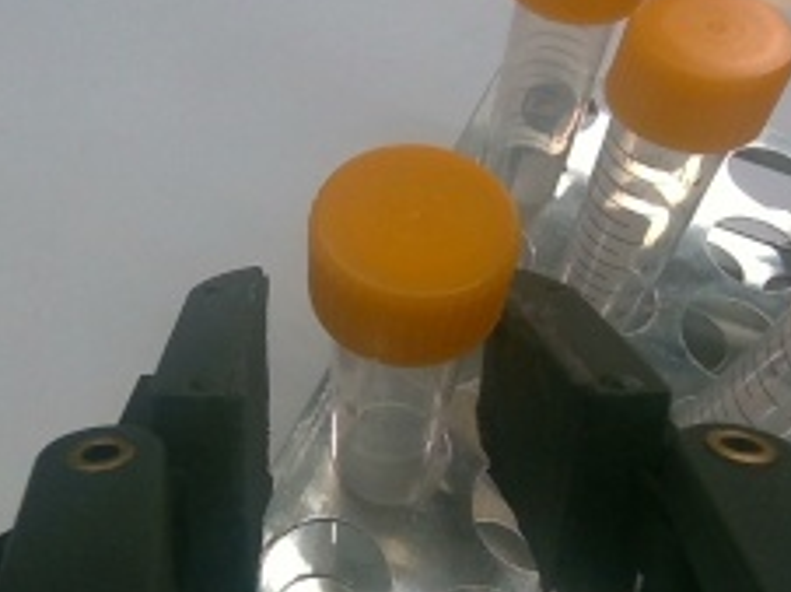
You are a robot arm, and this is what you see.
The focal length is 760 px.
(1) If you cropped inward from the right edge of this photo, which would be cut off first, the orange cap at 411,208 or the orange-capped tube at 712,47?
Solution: the orange-capped tube
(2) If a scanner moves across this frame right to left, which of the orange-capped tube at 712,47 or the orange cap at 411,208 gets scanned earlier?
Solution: the orange-capped tube
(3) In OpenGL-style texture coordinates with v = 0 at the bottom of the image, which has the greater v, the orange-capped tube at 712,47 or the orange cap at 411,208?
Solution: the orange-capped tube
